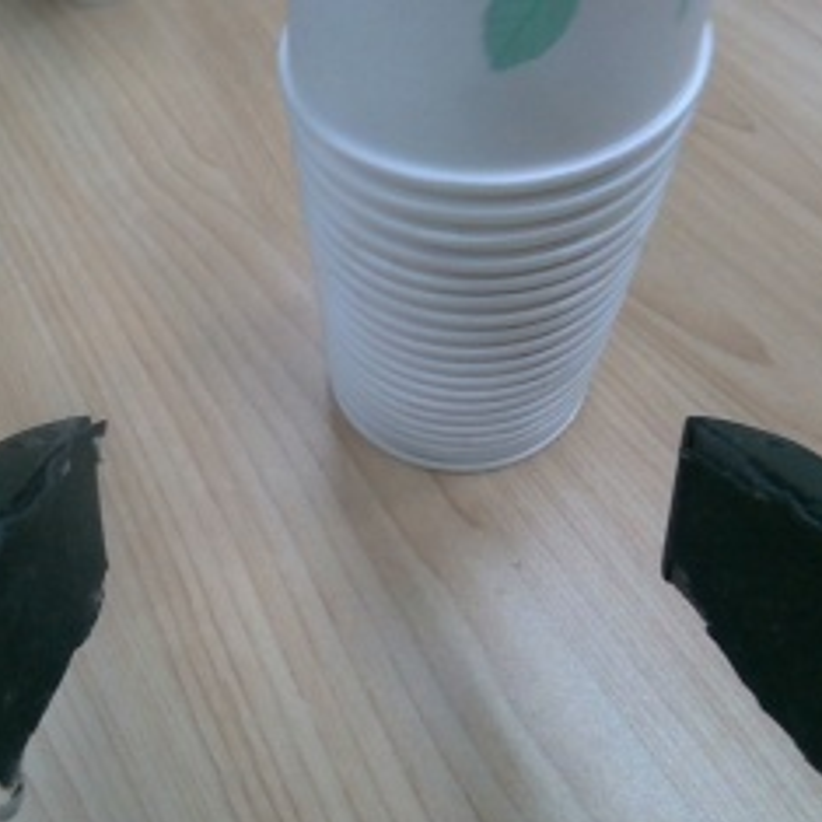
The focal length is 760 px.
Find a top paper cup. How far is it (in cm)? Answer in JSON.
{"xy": [480, 89], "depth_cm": 10.3}
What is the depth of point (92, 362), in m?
0.230
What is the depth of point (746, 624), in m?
0.082
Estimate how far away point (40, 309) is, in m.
0.242
